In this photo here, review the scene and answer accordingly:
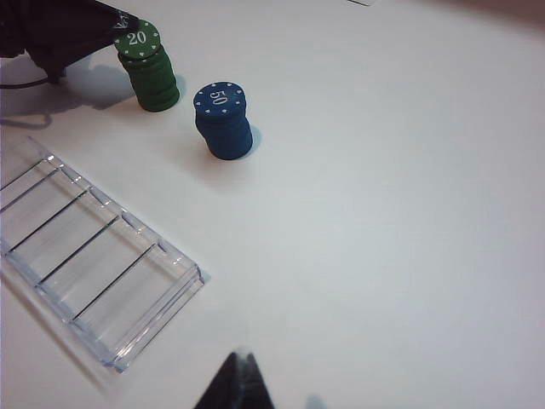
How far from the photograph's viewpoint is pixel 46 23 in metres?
0.30

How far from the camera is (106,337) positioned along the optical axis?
0.807ft

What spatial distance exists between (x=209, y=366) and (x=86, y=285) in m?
0.11

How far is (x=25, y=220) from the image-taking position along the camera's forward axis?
30.4 centimetres

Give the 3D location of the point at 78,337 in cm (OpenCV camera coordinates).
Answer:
(-12.6, 8.6, 24.8)

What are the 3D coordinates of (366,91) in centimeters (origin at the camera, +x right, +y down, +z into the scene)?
(8.2, -10.3, 35.8)

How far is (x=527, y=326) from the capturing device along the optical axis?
229 mm

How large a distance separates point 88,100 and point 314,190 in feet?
0.82

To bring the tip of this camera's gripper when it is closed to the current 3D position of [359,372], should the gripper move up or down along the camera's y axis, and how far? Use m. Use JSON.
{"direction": "down", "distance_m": 0.060}

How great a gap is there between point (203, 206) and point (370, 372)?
0.538 ft

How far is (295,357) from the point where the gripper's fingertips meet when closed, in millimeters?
146

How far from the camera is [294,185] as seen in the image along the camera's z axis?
0.995 ft

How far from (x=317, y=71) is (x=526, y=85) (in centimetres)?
18.8

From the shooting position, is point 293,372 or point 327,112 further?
point 327,112

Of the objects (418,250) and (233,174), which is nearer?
(418,250)

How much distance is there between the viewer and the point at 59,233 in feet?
0.97

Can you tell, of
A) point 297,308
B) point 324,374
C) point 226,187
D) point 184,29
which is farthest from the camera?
point 184,29

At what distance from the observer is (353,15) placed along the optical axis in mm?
430

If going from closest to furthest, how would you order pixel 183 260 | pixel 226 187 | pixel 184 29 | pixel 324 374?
pixel 324 374, pixel 183 260, pixel 226 187, pixel 184 29

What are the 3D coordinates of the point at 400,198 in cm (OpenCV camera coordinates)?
(9.2, -0.3, 28.8)

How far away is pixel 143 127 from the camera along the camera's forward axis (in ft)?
1.16

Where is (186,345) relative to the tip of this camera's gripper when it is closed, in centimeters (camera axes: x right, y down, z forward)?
(-4.7, 5.0, 14.3)

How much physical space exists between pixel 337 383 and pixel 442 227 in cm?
12.8

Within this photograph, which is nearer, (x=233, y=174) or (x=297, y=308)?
(x=297, y=308)

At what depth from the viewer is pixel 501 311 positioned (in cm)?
23.6

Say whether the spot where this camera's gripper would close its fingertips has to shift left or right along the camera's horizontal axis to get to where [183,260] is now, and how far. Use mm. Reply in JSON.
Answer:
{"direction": "left", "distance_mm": 57}

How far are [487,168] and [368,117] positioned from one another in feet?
0.34
